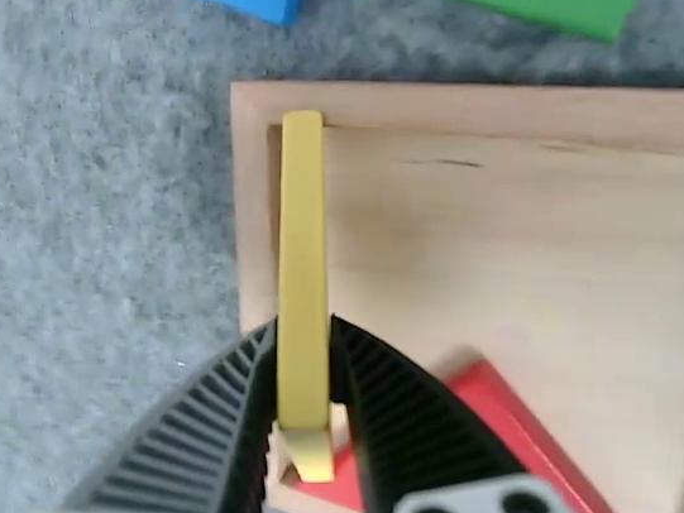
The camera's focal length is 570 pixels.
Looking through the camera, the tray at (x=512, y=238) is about 5 inches away.
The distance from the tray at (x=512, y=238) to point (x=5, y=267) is 7 inches.
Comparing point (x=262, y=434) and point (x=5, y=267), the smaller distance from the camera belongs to point (x=262, y=434).
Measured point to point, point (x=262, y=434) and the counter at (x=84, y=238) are 4 inches apart.
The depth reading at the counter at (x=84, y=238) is 7 inches.
